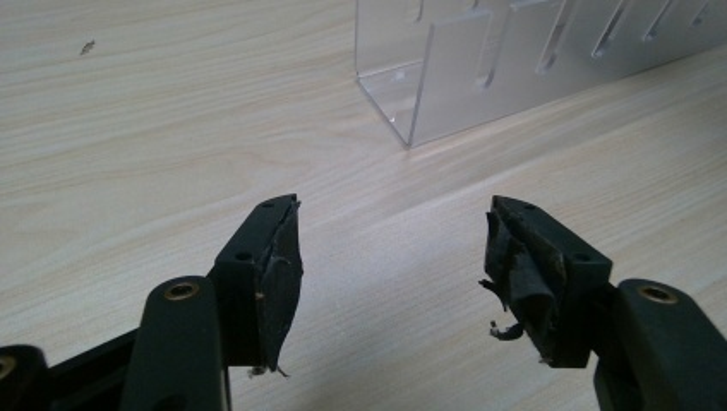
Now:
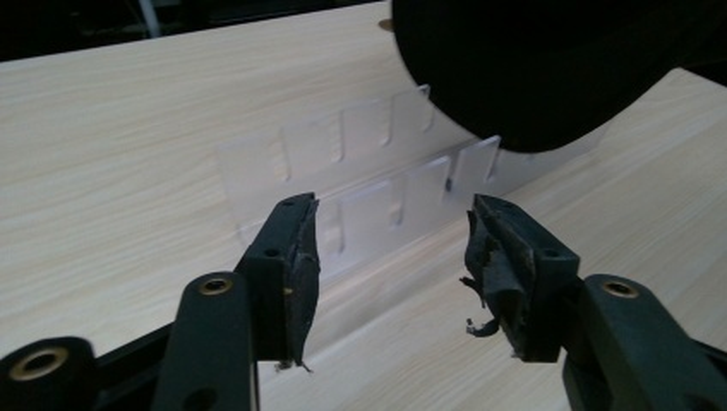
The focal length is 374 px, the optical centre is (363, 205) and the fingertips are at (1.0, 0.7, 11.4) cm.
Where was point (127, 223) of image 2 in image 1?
[240, 64]
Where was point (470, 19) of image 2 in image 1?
out of view
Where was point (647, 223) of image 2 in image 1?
out of view
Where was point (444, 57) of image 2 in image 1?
out of view
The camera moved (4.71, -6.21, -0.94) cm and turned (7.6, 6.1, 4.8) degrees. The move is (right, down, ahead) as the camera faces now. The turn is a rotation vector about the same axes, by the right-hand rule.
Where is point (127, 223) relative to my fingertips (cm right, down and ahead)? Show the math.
In image 1: (240, 64)
Lens distortion: small
Without the rotation = (240, 64) rotated by (-7.6, -6.1, -4.8) degrees = (190, 126)
Parallax in y = 126 - 223 = -97 px
Pixels from centre = 126 - 205 = -79 px
Depth = (focal length · move down - pixels from centre · move ahead) / parallax = (374 · (-6.21) - (-79) · (-0.94)) / (-97) = (-2322.54 - 74.26) / (-97) = -2396.8 / (-97) = 24.7 cm
Right of the camera ≈ -15.8 cm
Down from the camera ≈ 1.2 cm
Offset = (right, down, depth) - fingertips = (-15.8, 1.2, 24.7) - (1.0, 0.7, 11.4) = (-16.8, 0.5, 13.3) cm
Between the fingers? no
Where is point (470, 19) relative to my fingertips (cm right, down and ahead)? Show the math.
In image 1: out of view, so can't triangulate
Depth by eye ≈ 22.0 cm
Right of the camera ≈ 6.4 cm
Down from the camera ≈ -11.1 cm
Offset = (right, down, depth) - fingertips = (6.4, -11.1, 22.0) - (1.0, 0.7, 11.4) = (5.4, -11.8, 10.6) cm
Between the fingers? no
